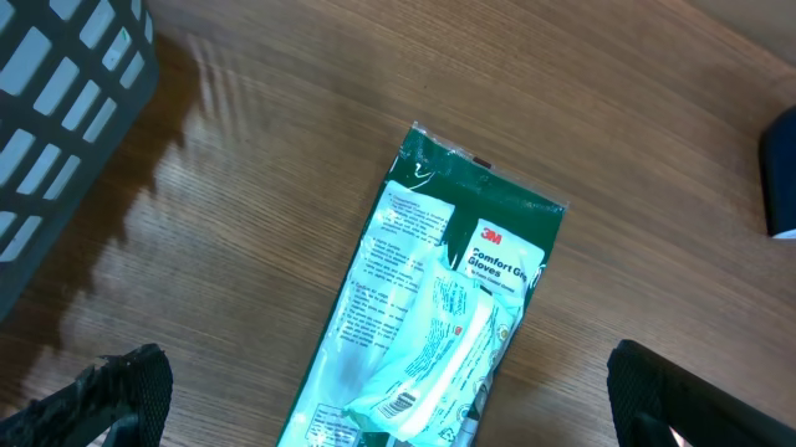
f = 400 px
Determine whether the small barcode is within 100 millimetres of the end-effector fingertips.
no
